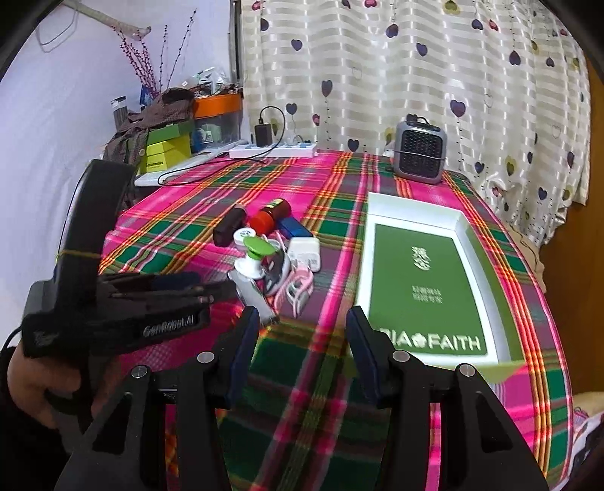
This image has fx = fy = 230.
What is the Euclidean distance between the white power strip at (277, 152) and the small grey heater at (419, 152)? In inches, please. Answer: 14.6 inches
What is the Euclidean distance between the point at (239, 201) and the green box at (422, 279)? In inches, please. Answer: 12.1 inches
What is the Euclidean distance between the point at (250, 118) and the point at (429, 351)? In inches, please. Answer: 36.3 inches
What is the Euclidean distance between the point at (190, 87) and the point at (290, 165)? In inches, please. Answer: 24.3 inches
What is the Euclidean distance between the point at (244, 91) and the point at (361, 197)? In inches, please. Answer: 26.9 inches
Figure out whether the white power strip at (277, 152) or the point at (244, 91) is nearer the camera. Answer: the white power strip at (277, 152)
